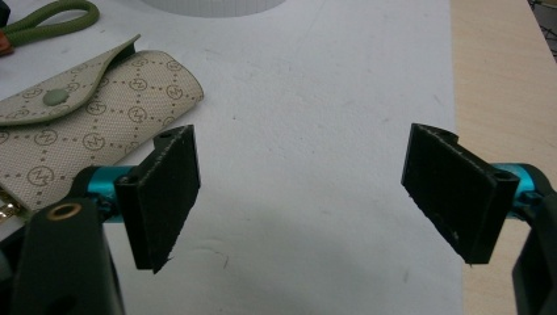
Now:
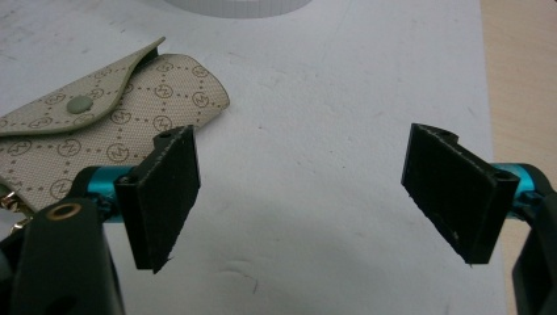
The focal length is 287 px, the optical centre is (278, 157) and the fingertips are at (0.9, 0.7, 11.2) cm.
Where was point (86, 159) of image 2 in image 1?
[63, 148]
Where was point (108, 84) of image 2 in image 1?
[83, 78]
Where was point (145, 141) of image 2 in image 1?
[120, 130]
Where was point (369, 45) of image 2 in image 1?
[341, 39]
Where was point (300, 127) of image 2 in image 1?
[272, 117]
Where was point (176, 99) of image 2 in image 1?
[150, 91]
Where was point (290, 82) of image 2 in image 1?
[264, 75]
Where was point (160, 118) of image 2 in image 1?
[135, 109]
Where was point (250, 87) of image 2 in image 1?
[225, 81]
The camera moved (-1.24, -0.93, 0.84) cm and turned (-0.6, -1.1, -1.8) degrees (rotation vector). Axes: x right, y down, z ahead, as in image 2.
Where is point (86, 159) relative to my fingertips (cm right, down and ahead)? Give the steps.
Same point in image 1: (63, 148)
Lens distortion: small
Corrected for the turn = (63, 148) rotated by (0.6, 1.1, 1.8) degrees = (72, 139)
Parallax in y = 139 - 159 = -20 px
Pixels from centre = 139 - 157 = -18 px
Depth = (focal length · move down - pixels from centre · move ahead) / parallax = (287 · (-0.93) - (-18) · 0.84) / (-20) = (-266.91 - (-15.12)) / (-20) = -251.79 / (-20) = 12.6 cm
Right of the camera = (x - centre x) · depth / focal length = (86 - 278) · 12.6 / 287 = -8.4 cm
Down from the camera = (y - centre y) · depth / focal length = (159 - 157) · 12.6 / 287 = 0.1 cm
From the fingertips = (right, down, depth) - fingertips = (-8.4, 0.1, 12.6) - (0.9, 0.7, 11.2) = (-9.3, -0.6, 1.4) cm
If I closed now, would that point be between the fingertips? no
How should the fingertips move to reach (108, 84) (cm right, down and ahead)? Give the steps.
Same point in image 1: (83, 78)
Lens distortion: small
Corrected for the turn = (83, 78) rotated by (0.6, 1.1, 1.8) degrees = (93, 70)
Parallax in x = 93 - 108 = -15 px
Pixels from centre = 93 - 278 = -185 px
Depth = (focal length · move right - pixels from centre · move ahead) / parallax = (287 · (-1.24) - (-185) · 0.84) / (-15) = (-355.88 - (-155.4)) / (-15) = -200.48 / (-15) = 13.4 cm
Right of the camera = (x - centre x) · depth / focal length = (108 - 278) · 13.4 / 287 = -7.9 cm
Down from the camera = (y - centre y) · depth / focal length = (84 - 157) · 13.4 / 287 = -3.4 cm
From the fingertips = (right, down, depth) - fingertips = (-7.9, -3.4, 13.4) - (0.9, 0.7, 11.2) = (-8.8, -4.1, 2.2) cm
If I closed now, would that point be between the fingertips? no
